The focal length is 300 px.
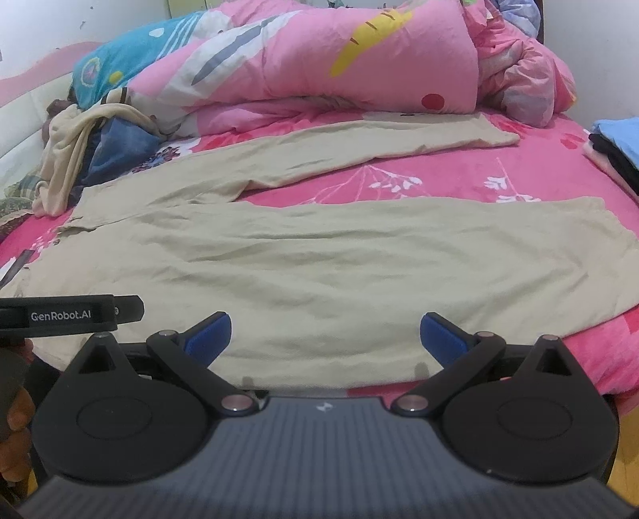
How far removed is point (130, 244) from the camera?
30.0 centimetres

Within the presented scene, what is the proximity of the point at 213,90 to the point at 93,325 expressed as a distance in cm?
57.9

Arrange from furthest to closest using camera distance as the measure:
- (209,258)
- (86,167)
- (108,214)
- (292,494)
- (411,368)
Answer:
1. (86,167)
2. (108,214)
3. (209,258)
4. (411,368)
5. (292,494)

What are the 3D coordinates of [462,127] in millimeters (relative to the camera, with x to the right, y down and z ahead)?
(250, -228, 466)

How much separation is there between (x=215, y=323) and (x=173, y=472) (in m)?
0.077

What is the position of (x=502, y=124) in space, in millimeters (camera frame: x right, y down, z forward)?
(360, -262, 487)

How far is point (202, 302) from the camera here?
0.214 m

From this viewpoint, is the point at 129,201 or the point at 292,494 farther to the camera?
the point at 129,201

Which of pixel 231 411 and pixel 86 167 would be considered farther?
pixel 86 167

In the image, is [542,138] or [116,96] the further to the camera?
[116,96]

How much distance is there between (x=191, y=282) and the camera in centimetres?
23.3

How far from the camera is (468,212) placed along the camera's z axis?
26.6 centimetres

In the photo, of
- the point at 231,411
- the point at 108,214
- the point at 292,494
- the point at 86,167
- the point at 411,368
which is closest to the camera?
the point at 292,494

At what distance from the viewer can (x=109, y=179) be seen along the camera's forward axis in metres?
0.550

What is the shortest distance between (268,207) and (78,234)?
32.4cm

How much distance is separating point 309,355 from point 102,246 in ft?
1.022

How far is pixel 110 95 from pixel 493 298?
869 mm

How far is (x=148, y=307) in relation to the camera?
21.7 centimetres

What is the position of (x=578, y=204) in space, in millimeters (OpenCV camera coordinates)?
(302, -59, 256)

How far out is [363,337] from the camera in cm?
18.1

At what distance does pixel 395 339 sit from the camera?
0.590ft

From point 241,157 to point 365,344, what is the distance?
0.389 metres

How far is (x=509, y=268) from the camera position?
0.206 meters
